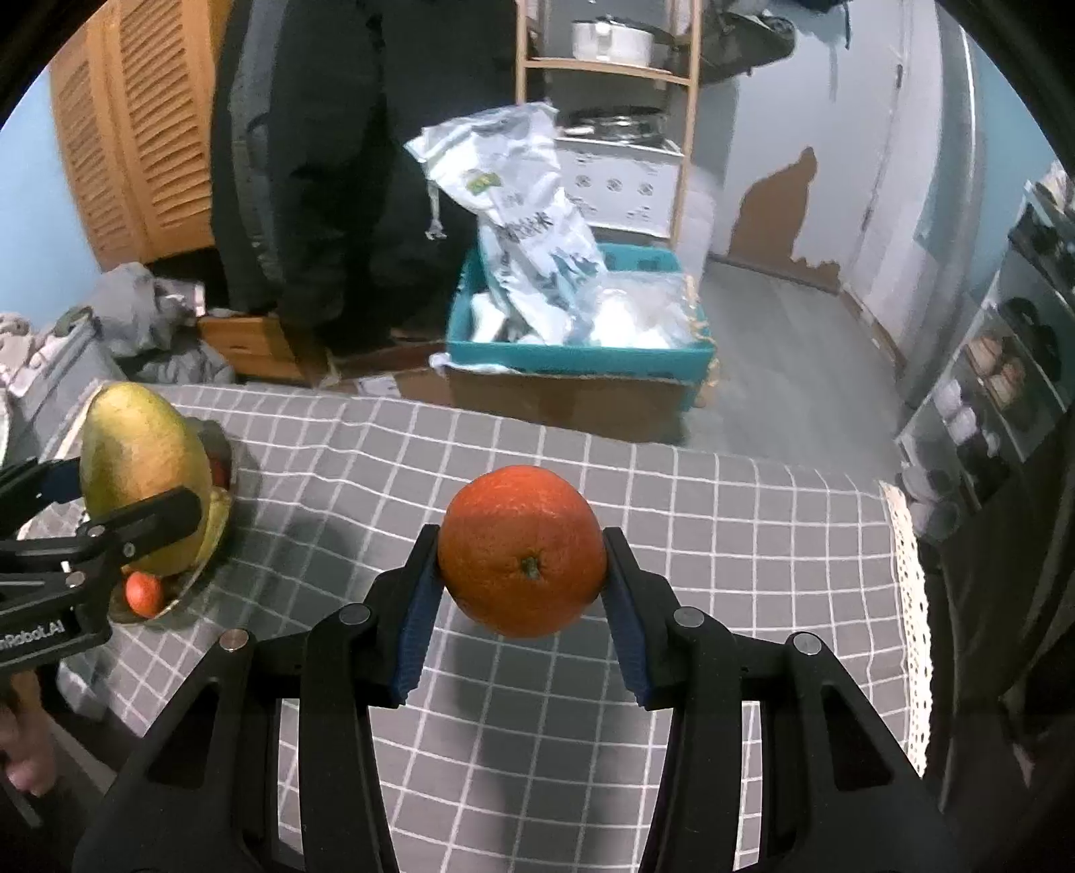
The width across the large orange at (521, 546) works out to 0.039 metres.
